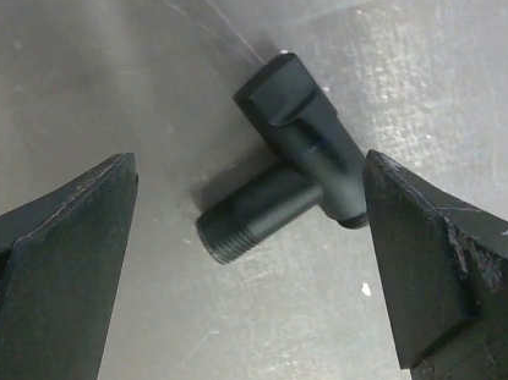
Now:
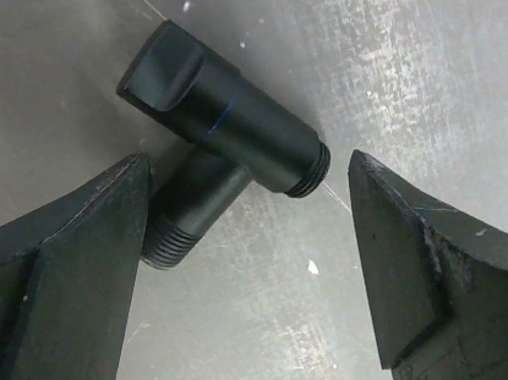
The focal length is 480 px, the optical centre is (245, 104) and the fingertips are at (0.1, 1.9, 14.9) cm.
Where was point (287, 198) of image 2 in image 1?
[347, 227]
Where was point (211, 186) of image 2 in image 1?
[283, 199]
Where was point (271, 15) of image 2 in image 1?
[352, 65]
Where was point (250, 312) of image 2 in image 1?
[306, 327]
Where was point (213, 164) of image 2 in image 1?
[292, 180]
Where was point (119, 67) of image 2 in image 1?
[220, 102]
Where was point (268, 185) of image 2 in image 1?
[332, 212]
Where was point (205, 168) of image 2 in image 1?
[283, 182]
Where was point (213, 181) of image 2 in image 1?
[286, 195]
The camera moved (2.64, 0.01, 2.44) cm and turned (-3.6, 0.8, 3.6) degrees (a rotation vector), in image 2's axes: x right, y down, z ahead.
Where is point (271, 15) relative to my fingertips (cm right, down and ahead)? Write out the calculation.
Match in image 1: (352, 65)
Lens distortion: small
Without the rotation = (352, 65) rotated by (3.6, -0.8, -3.6) degrees = (342, 28)
Parallax in x = 342 − 271 = 71 px
Pixels from centre = 342 − 245 = 97 px
Depth = (focal length × move right − pixels from centre × move ahead) ÷ parallax = (480 × 2.64 − 97 × 2.44) ÷ 71 = (1267.2 − 236.68) ÷ 71 = 1030.52 ÷ 71 = 14.5 cm
Right of the camera = (x − centre x) × depth ÷ focal length = (271 − 245) × 14.5 ÷ 480 = 0.8 cm
Down from the camera = (y − centre y) × depth ÷ focal length = (15 − 104) × 14.5 ÷ 480 = -2.7 cm
From the fingertips = (right, down, depth) − fingertips = (0.8, -2.7, 14.5) − (0.1, 1.9, 14.9) = (0.7, -4.6, -0.4) cm
Is that point where the fingertips would close? no
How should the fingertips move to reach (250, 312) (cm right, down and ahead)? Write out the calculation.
Match in image 1: (306, 327)
Lens distortion: small
Without the rotation = (306, 327) rotated by (3.6, -0.8, -3.6) degrees = (310, 287)
Parallax in x = 310 − 250 = 60 px
Pixels from centre = 310 − 245 = 65 px
Depth = (focal length × move right − pixels from centre × move ahead) ÷ parallax = (480 × 2.64 − 65 × 2.44) ÷ 60 = (1267.2 − 158.6) ÷ 60 = 1108.6 ÷ 60 = 18.5 cm
Right of the camera = (x − centre x) × depth ÷ focal length = (250 − 245) × 18.5 ÷ 480 = 0.2 cm
Down from the camera = (y − centre y) × depth ÷ focal length = (312 − 104) × 18.5 ÷ 480 = 8.0 cm
From the fingertips = (right, down, depth) − fingertips = (0.2, 8.0, 18.5) − (0.1, 1.9, 14.9) = (0.1, 6.1, 3.6) cm
Is that point where the fingertips would close? no
